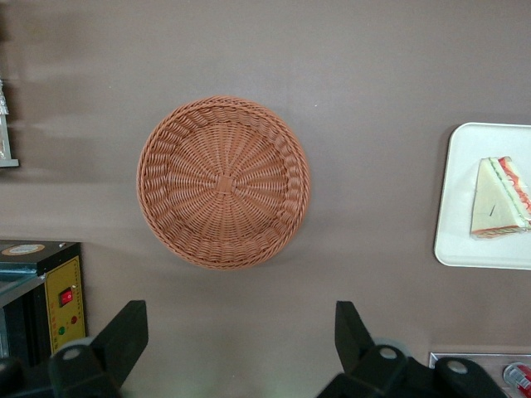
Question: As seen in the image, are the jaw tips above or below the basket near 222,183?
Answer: below

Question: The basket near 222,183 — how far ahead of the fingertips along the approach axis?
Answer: 431 mm

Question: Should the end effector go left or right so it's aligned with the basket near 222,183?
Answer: left

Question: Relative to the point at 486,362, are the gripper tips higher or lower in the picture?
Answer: higher

